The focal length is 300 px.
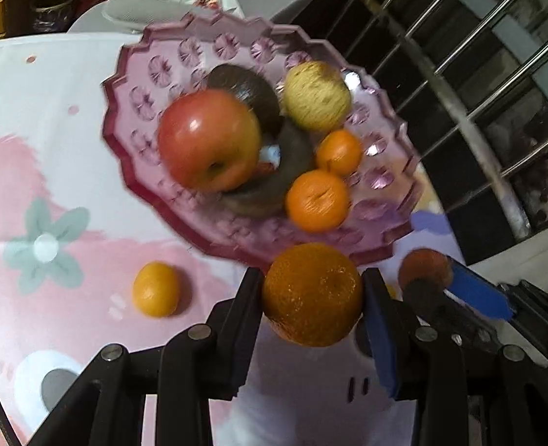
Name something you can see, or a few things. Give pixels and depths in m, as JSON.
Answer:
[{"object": "large orange", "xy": [311, 293], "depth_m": 0.100}, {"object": "yellow pear", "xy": [317, 95], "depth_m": 0.240}, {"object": "red apple", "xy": [208, 138], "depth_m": 0.161}, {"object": "cartoon-print table", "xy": [65, 142], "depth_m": 0.203}]

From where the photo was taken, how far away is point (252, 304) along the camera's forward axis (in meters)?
0.099

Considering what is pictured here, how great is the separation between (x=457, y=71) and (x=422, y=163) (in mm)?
192

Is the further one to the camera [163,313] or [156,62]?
[156,62]

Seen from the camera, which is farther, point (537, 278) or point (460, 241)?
point (460, 241)

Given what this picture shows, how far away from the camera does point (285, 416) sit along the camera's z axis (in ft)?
0.607

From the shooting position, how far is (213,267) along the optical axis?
0.217 m

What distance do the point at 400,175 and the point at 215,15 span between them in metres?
0.237

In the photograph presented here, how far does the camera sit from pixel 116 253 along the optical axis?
191mm

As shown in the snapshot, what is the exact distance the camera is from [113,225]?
19.8 centimetres

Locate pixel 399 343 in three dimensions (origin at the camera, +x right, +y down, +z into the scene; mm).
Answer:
(34, 34, 73)

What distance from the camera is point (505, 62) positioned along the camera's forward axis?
0.330 m

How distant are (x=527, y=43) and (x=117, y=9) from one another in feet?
1.953

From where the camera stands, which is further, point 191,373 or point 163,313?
point 163,313

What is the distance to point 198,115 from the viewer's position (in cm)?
15.7

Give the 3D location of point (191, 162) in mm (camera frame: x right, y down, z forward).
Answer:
(-48, -33, 164)

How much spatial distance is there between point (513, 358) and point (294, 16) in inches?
21.03

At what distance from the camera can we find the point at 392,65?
1.764 feet
